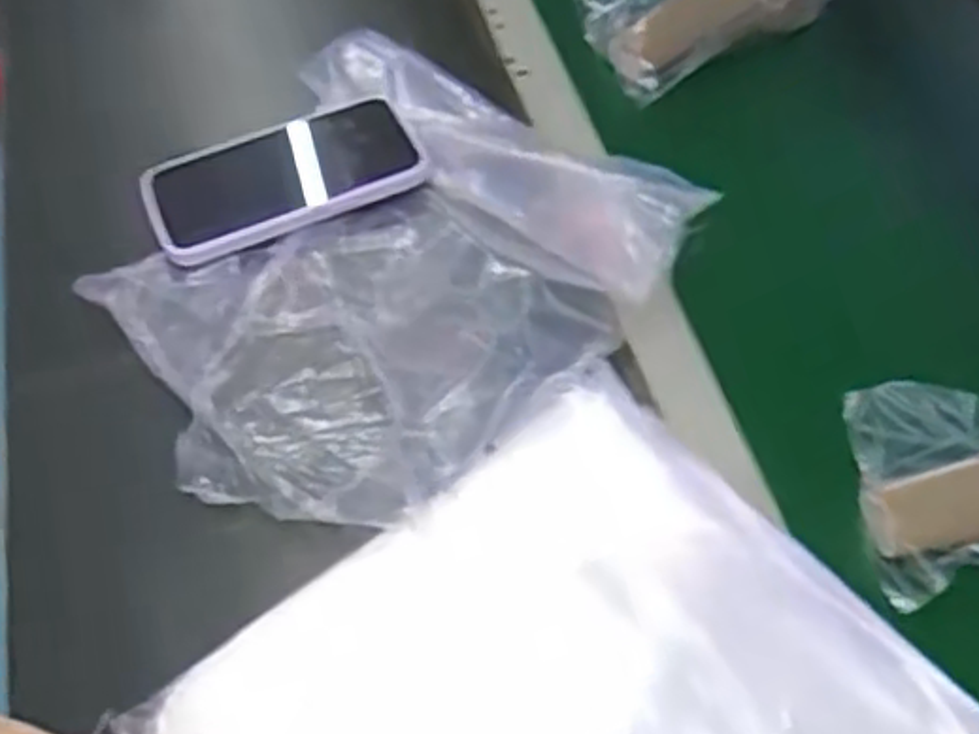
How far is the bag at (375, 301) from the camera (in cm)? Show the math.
Edges: (78, 293), (712, 196)
Physical size: about 32.3 cm
Apparent size = sqrt((712 - 78)^2 + (293 - 196)^2) = 641 px
Focal length: about 1090 px
Depth = focal length * physical size / apparent size = 1090 * 32.3 / 641 = 54.9 cm
